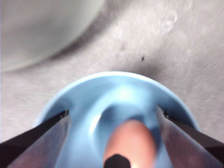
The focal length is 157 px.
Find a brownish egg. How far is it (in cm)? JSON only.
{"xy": [131, 143], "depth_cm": 11.5}
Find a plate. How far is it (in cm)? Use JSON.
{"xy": [80, 105], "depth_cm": 13.8}
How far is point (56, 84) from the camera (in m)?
0.171
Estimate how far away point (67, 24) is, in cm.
15.1
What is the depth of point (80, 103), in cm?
13.7
